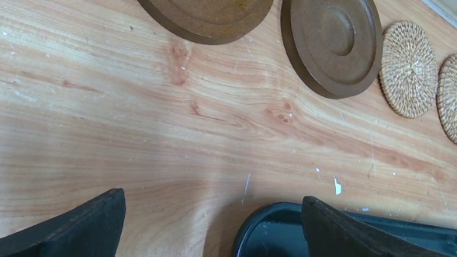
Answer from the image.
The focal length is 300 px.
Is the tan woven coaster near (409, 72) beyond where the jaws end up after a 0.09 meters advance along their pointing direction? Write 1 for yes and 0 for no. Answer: 1
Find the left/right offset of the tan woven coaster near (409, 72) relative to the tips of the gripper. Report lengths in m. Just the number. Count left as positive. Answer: -0.191
